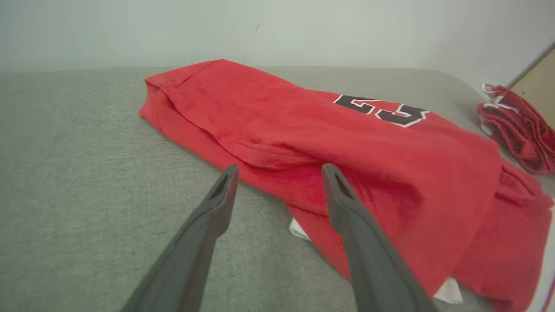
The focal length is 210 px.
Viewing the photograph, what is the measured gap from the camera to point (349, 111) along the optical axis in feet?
0.666

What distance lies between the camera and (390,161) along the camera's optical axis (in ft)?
0.443

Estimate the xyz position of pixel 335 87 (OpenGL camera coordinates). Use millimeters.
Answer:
(84, 111, -296)

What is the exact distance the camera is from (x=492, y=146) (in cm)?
15.8

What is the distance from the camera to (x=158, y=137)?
17.5cm

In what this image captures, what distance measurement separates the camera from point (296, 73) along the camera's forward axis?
31.1 centimetres

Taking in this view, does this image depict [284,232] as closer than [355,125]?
Yes

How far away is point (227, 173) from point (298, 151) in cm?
6.8

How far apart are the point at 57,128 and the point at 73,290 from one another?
13.4 cm

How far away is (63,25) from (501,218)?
56.6 cm

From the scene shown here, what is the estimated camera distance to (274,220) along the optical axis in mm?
151

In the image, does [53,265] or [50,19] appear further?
[50,19]

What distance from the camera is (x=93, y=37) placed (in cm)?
31.5

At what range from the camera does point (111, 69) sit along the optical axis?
0.233m

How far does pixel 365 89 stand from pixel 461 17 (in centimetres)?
50.7

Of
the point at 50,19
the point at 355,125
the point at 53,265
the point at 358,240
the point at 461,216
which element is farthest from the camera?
the point at 50,19

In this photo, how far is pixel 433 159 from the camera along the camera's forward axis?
14.2cm

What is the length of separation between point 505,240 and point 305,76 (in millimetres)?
279

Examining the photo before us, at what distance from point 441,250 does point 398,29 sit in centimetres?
57.0

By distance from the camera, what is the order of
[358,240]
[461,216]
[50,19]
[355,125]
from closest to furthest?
[358,240]
[461,216]
[355,125]
[50,19]

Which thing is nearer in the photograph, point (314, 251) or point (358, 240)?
point (358, 240)

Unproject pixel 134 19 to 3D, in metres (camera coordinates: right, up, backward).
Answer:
(-0.227, 0.232, -0.319)

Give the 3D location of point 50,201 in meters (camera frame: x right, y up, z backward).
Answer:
(-0.146, -0.024, -0.127)
